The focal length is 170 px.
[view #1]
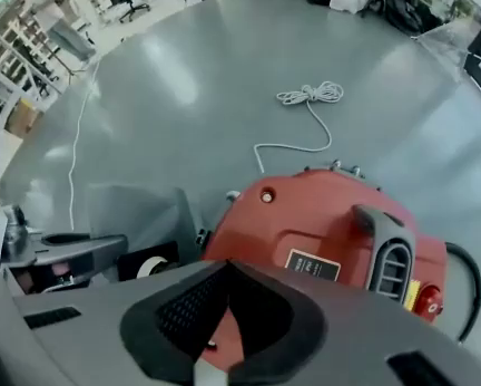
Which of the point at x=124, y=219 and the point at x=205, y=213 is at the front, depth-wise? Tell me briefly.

The closer one is the point at x=124, y=219.

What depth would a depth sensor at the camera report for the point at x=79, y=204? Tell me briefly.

Its depth is about 61.3 cm.

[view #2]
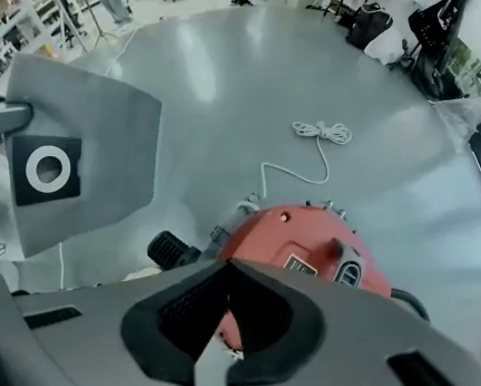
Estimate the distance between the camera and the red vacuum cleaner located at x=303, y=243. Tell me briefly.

Somewhere near 19.5 cm.

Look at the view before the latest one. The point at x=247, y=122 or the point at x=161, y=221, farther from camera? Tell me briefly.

The point at x=247, y=122 is further.

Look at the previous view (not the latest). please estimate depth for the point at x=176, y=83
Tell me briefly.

I'd say 72.9 cm.

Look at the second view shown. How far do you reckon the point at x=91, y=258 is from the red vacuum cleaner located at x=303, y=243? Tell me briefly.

Just about 78.9 cm.

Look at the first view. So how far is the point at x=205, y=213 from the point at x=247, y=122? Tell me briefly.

38.6 cm

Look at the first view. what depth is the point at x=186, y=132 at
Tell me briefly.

I'd say 64.3 cm.

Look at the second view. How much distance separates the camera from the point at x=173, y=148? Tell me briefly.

67.0 cm.

